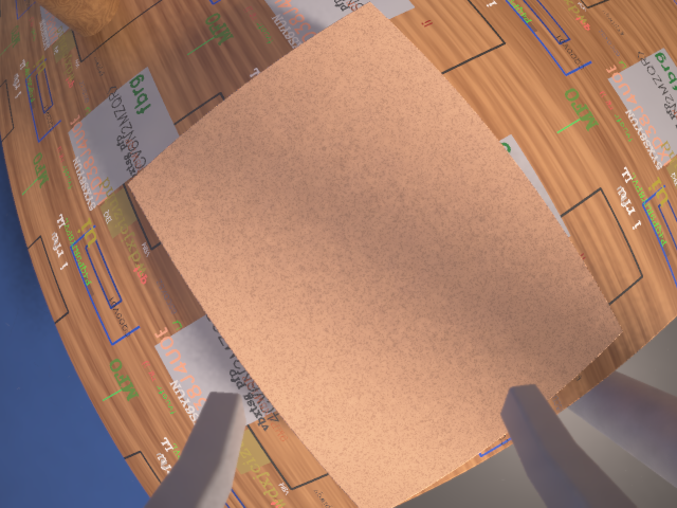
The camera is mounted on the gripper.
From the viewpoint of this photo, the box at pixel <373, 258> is 7.0 in away.
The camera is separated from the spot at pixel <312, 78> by 7.2 in.
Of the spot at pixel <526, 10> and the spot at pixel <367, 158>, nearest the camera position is the spot at pixel <367, 158>.
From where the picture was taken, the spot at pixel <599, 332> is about 6.5 in away.
